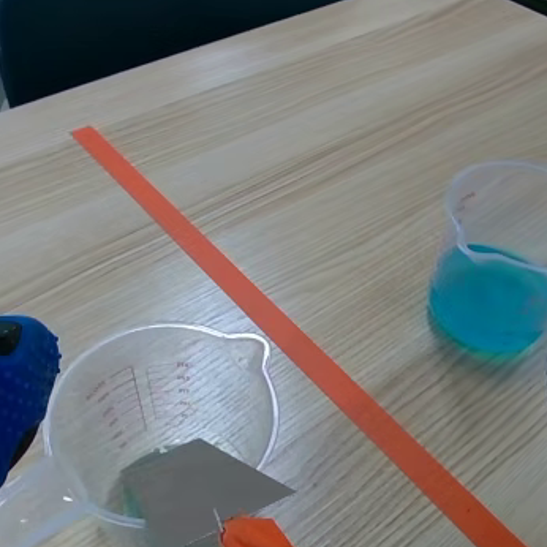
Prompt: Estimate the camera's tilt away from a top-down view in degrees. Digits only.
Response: 44

